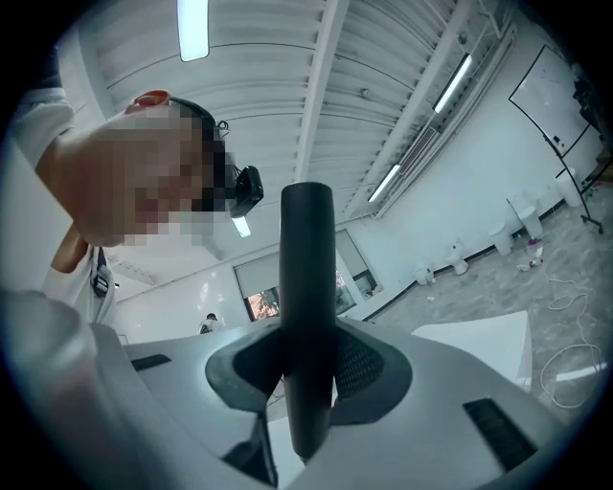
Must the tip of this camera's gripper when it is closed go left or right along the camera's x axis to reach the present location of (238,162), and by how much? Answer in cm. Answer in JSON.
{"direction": "left", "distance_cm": 87.5}

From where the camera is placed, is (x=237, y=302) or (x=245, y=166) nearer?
(x=245, y=166)

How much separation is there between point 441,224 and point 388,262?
5.895ft

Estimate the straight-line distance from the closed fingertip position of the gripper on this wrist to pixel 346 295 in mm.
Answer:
3829

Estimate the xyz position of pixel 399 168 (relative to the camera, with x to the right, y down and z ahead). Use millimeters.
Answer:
(2099, -1848, 2821)

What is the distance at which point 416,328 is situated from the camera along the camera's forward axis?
172.0 cm

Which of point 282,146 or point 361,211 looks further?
point 361,211

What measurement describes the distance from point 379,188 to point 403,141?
3.678ft

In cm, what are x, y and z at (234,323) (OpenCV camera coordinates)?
(-163.8, 164.8, 268.3)

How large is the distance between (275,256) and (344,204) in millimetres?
2255

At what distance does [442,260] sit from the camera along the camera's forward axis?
10.020ft

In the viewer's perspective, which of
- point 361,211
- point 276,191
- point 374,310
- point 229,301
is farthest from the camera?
point 361,211

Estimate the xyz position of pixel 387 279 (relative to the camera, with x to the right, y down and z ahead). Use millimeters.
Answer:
(2184, 920, 3759)

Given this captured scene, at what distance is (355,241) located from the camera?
4122mm

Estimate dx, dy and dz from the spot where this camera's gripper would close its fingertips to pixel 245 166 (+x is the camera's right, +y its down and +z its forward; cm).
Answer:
(-81.3, -108.9, 149.3)

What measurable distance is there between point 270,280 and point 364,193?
3.092 meters

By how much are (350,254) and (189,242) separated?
12.731 ft

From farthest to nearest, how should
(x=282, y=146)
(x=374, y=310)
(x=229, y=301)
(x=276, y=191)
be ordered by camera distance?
(x=374, y=310) > (x=229, y=301) > (x=276, y=191) > (x=282, y=146)

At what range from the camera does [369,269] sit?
3908 millimetres

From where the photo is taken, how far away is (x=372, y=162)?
253.3 centimetres

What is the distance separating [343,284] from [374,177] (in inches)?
106.18

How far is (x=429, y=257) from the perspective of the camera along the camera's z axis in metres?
3.375

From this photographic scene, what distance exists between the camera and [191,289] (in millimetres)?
2708

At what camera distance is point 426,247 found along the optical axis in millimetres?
3391

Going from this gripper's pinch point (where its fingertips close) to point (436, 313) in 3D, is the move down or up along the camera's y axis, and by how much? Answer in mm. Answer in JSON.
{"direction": "down", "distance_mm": 988}

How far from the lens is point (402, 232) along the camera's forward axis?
3985 mm

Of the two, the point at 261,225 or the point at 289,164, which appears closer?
the point at 289,164
